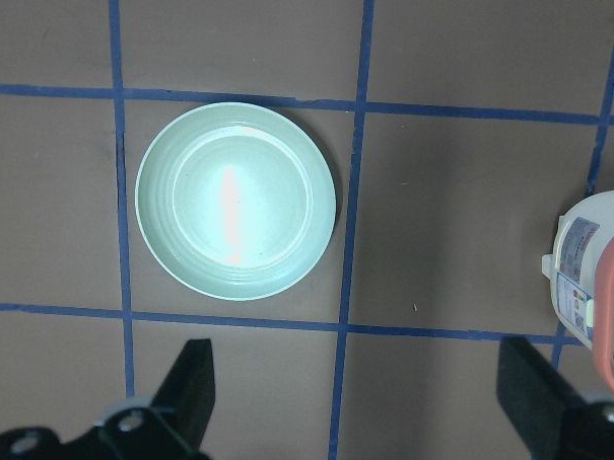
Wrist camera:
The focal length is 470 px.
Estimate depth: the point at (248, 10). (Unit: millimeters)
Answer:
Depth: 459 millimeters.
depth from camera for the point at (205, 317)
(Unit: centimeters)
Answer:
51.5 centimeters from the camera.
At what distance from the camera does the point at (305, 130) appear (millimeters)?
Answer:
Close to 476 millimeters.
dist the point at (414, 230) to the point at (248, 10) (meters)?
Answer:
Roughly 0.275 meters.
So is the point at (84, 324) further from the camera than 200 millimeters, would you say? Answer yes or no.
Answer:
yes
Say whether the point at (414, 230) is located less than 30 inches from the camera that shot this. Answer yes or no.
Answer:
yes
